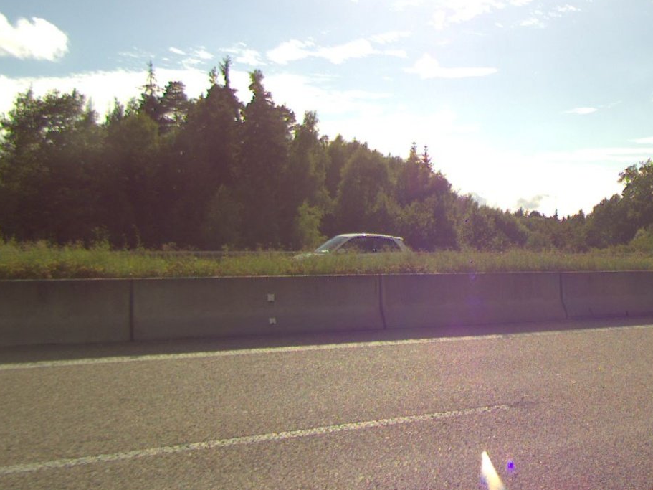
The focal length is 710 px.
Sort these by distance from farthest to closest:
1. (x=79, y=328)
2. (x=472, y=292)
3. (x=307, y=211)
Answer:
(x=307, y=211), (x=472, y=292), (x=79, y=328)

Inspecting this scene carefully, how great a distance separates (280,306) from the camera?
10521 mm

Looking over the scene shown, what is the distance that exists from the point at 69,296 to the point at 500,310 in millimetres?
6353

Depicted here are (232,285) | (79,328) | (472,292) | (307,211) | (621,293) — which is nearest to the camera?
(79,328)

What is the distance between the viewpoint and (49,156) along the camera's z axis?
6283cm

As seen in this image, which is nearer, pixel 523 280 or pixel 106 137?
pixel 523 280

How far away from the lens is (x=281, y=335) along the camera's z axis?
9660 millimetres

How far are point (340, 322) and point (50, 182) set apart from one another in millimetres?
58369

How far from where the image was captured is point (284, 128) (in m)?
77.6

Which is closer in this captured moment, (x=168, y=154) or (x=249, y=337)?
(x=249, y=337)

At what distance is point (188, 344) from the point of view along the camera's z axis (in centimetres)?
901

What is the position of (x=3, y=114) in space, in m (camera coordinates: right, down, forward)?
(-25.10, -10.02, 62.51)

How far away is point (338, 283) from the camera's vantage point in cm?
1081

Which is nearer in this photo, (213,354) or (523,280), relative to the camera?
(213,354)

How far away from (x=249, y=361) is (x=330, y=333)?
6.84 feet

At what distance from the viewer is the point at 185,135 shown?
75.6 m

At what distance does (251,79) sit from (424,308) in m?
64.2

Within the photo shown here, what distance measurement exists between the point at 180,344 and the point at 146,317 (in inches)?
36.2

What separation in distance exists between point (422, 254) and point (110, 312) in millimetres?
4951

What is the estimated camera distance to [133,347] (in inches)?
356

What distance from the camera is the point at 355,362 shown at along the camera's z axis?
7827 millimetres

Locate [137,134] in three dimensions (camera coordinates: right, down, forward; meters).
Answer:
(-16.64, -9.62, 68.53)

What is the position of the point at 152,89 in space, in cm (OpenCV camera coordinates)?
(-1840, -1634, 8217)
